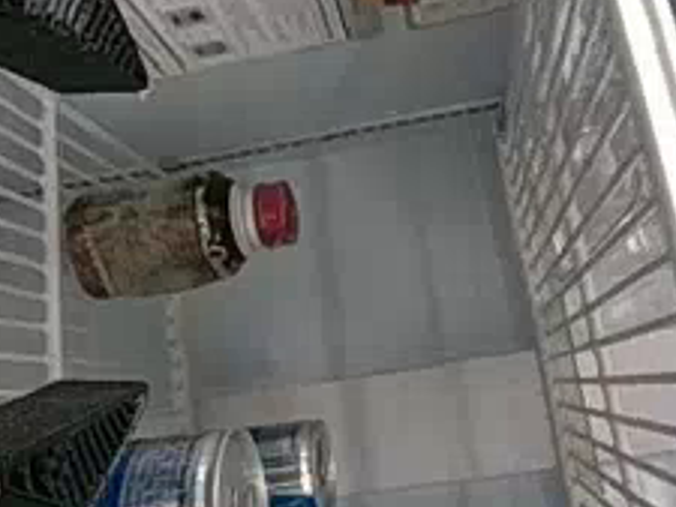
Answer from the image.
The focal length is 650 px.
Estimate the camera's range to the shelf bottle @ x=160, y=235.
(A) 1.00 metres (B) 0.60 metres (C) 0.37 metres
C
Estimate the camera's range to point x=61, y=43.
(A) 0.14 metres (B) 0.28 metres
A
Estimate the camera's range to point x=316, y=463.
(A) 1.11 metres (B) 0.61 metres (C) 0.34 metres
C
Estimate the camera's range to point x=380, y=217.
(A) 0.75 metres (B) 1.05 metres (C) 1.49 metres (D) 0.53 metres
D
